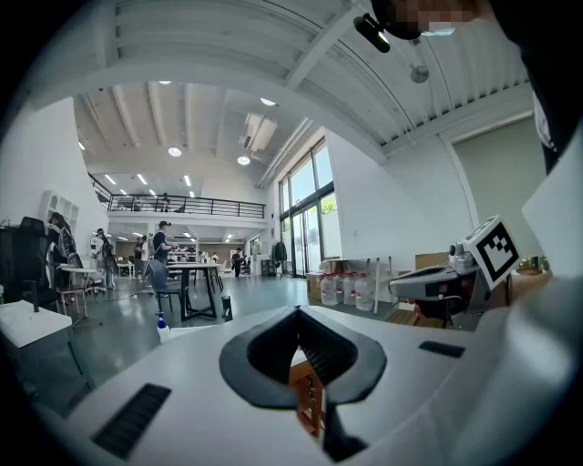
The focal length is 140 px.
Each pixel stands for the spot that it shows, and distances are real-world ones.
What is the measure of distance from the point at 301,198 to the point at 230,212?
3454 millimetres

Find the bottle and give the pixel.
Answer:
(163, 329)

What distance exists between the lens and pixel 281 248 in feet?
16.55

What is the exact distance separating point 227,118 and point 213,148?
79.14 inches

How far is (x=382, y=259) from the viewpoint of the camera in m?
2.05

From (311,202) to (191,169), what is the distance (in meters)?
5.99

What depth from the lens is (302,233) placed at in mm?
4554

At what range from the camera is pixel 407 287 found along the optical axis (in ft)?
0.47

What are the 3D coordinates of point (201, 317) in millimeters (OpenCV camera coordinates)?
(-1275, 1128, 1536)

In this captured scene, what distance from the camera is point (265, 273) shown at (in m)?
6.09

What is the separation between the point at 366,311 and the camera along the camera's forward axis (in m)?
1.63

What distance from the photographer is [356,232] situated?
8.307 feet

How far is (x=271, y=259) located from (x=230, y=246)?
2.96m

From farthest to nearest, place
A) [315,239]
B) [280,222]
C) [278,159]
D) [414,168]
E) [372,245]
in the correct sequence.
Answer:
1. [280,222]
2. [278,159]
3. [315,239]
4. [372,245]
5. [414,168]

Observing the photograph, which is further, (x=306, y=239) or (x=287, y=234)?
(x=287, y=234)

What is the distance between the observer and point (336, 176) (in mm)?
2961

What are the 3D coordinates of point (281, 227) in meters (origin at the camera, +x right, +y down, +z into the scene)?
(-0.550, -0.358, 5.951)

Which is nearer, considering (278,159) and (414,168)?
(414,168)
